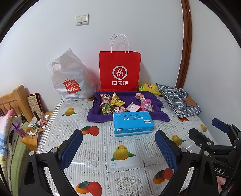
width across the blue tissue pack located at x=133, y=123: 9 centimeters
distance the fruit-print tablecloth located at x=93, y=150 to the folded checked cloth located at x=179, y=101: 59 centimeters
